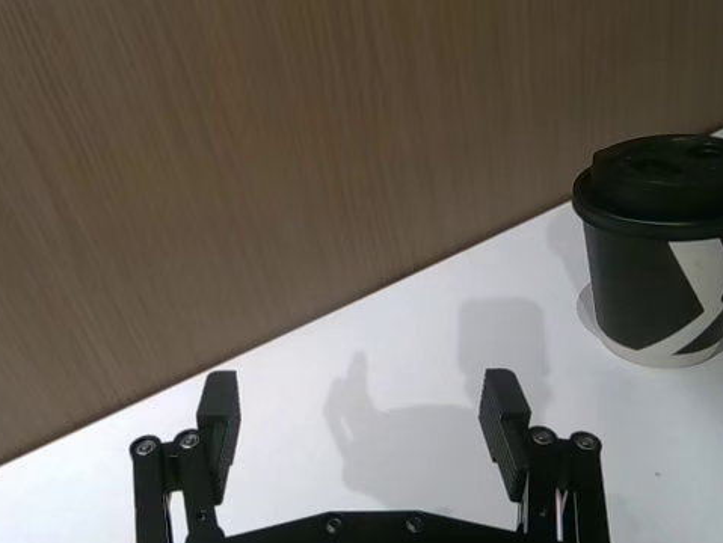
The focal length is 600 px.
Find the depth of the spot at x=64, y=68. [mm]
294 mm
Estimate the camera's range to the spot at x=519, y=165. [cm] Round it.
47 cm
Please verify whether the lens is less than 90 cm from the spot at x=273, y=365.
Yes
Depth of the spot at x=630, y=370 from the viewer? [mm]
328 mm
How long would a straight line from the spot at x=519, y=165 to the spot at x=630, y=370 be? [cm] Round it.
20 cm
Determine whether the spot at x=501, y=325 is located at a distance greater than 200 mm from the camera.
Yes
